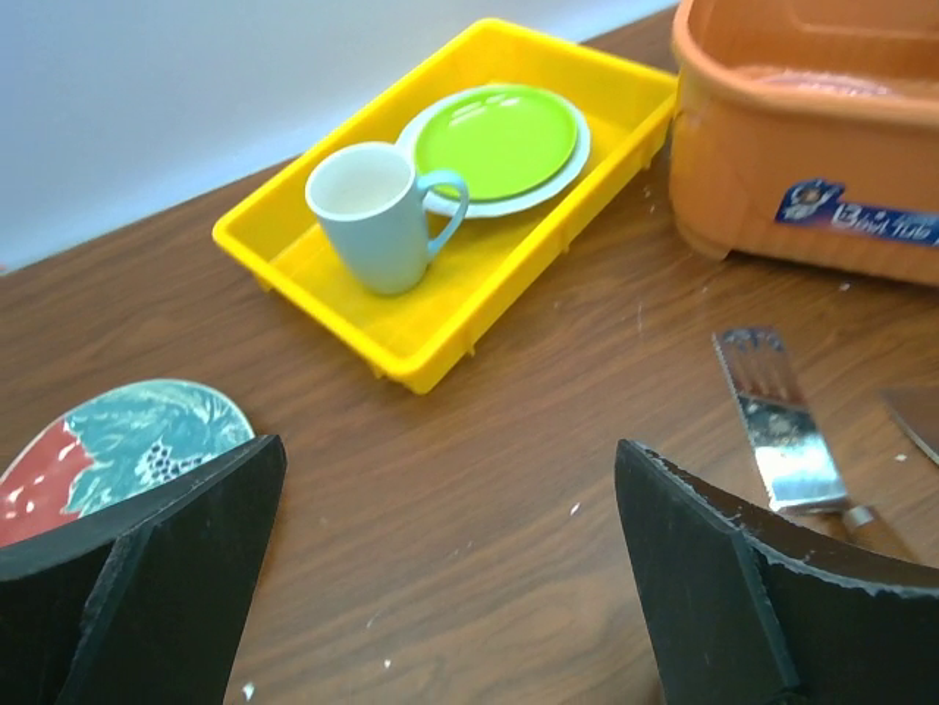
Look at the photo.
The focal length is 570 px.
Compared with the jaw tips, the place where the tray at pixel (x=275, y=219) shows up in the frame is higher.
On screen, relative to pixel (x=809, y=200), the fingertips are lower.
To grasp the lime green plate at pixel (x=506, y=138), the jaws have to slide right.
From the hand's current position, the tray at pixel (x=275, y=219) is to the left.
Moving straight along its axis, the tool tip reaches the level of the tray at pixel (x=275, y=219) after 355 mm.
